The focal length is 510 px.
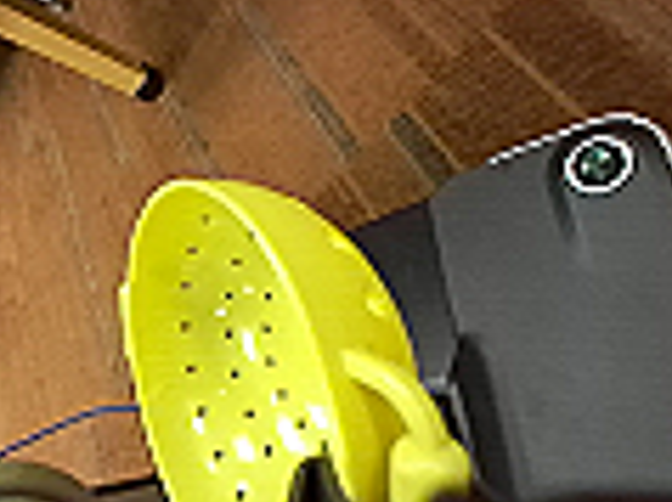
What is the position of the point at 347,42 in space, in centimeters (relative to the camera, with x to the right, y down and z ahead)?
(2.2, -43.0, 105.3)

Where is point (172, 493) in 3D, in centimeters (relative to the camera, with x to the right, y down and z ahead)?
(-6.3, 9.4, 19.2)

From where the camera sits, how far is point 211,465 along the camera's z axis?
19.9 cm

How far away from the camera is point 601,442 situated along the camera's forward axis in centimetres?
44.0

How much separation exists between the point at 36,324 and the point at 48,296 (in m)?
0.12

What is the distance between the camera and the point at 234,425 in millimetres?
202

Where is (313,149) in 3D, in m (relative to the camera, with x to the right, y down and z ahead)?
(-0.049, -0.213, 1.069)

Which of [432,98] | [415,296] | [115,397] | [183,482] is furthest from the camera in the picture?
[115,397]

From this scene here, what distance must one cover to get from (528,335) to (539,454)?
10.5 cm

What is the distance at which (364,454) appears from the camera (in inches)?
4.85

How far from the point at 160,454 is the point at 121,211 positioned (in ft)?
4.67

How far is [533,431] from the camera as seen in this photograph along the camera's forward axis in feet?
1.55

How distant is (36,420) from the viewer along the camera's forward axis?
1625 millimetres

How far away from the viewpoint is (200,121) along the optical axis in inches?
52.12

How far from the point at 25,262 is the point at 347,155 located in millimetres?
1469

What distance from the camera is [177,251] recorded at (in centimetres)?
20.3

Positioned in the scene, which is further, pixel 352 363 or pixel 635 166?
pixel 635 166

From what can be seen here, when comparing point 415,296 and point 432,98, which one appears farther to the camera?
point 432,98

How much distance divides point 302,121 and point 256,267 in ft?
3.06

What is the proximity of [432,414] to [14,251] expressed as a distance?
2.22 m

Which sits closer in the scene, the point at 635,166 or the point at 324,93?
the point at 635,166

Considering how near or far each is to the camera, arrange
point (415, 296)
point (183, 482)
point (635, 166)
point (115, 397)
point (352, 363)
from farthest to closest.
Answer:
point (115, 397)
point (415, 296)
point (635, 166)
point (183, 482)
point (352, 363)

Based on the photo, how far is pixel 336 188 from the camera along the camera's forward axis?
3.351ft
